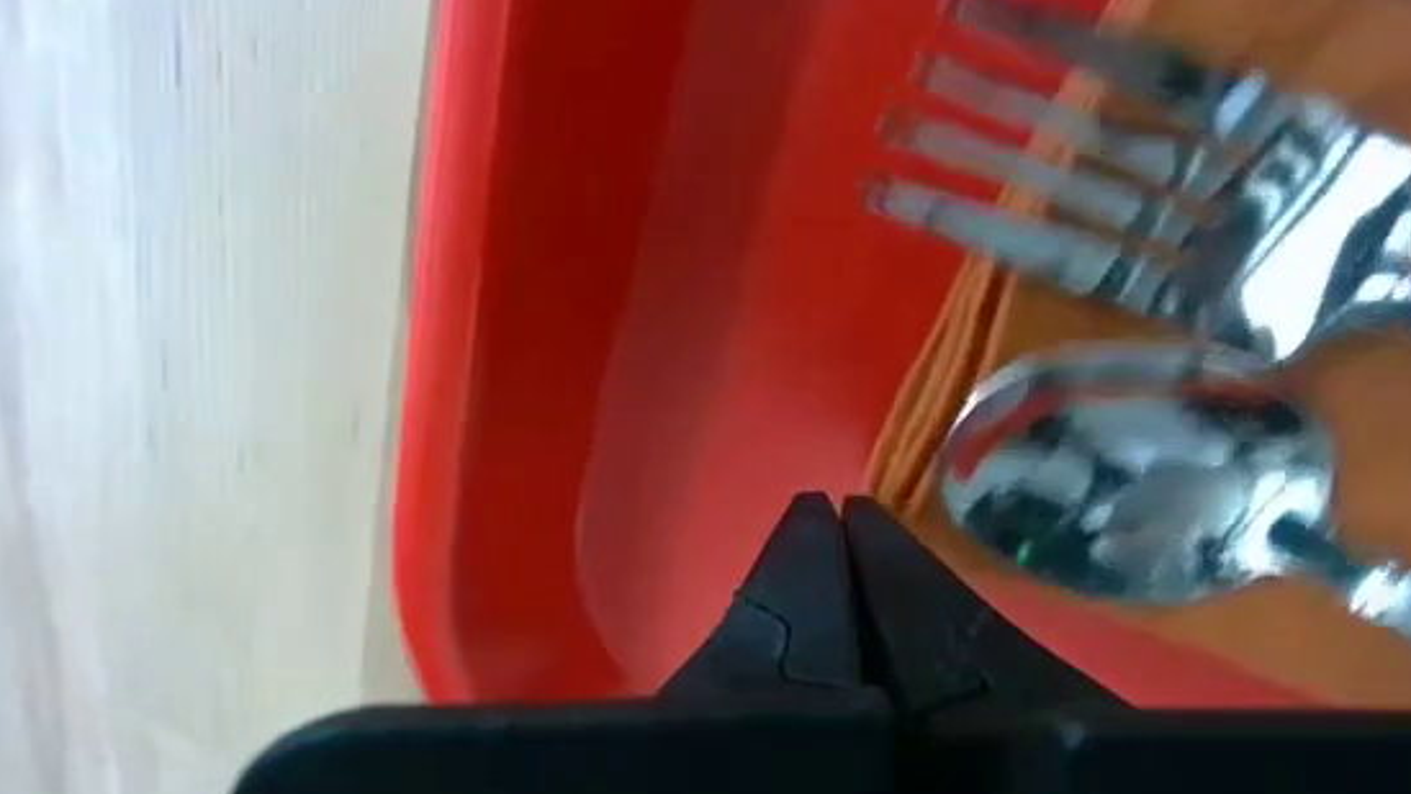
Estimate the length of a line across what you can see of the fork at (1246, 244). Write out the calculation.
Actual size ≈ 3.0 cm
Endpoints: (1213, 341), (1300, 94)
Apparent size = sqrt((1300 - 1213)^2 + (341 - 94)^2) = 262 px
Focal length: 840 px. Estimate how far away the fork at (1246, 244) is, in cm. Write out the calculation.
Depth = focal length * actual size / apparent size = 840 * 3.0 / 262 = 9.6 cm
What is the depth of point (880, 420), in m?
0.124
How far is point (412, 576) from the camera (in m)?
0.134
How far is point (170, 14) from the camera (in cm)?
11.4
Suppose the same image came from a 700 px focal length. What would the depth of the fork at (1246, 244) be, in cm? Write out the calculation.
Depth = focal length * actual size / apparent size = 700 * 3.0 / 262 = 8.0 cm
